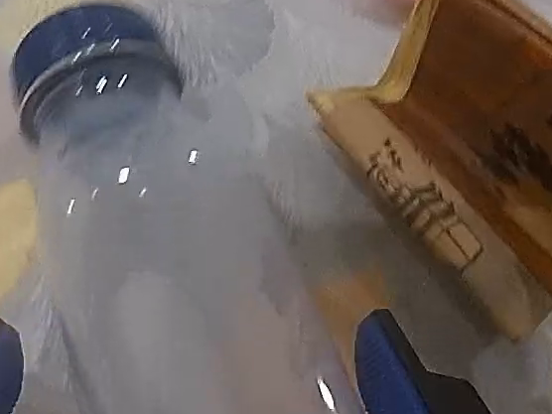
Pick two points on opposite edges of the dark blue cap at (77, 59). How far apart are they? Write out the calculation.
Real span ≈ 3.4 cm
Edges: (13, 84), (156, 29)
Span in the image = √((156 − 13)² + (84 − 29)²) = 153 px
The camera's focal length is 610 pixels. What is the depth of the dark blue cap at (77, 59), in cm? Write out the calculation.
Depth = focal length × real span / span in the image = 610 × 3.4 / 153 = 13.6 cm
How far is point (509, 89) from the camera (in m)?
0.139
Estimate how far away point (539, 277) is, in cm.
13.8
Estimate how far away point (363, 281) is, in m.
0.151
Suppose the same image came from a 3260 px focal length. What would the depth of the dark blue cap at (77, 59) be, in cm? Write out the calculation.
Depth = focal length × real span / span in the image = 3260 × 3.4 / 153 = 72.4 cm
